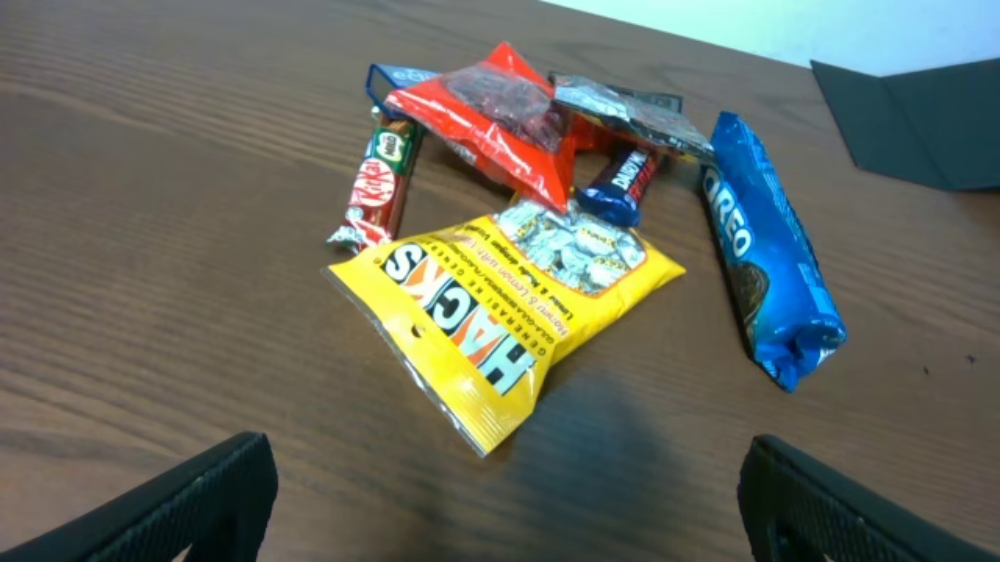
<question>To have my jaws aim straight at the red bag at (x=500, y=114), which way in my camera view: up or down?</question>
<answer>Up</answer>
<question>The KitKat - right of the hand or not?</question>
<answer>Nope</answer>
<question>Would a move to the left bring the gripper in line with the blue Oreo pack?</question>
<answer>Nope</answer>
<question>How far forward along the approach axis does the KitKat sit relative to the gripper's fingertips?</question>
<answer>21 centimeters</answer>
<question>How far is the blue Oreo pack in front of your fingers, counting only the direction they point?</question>
<answer>18 centimeters</answer>
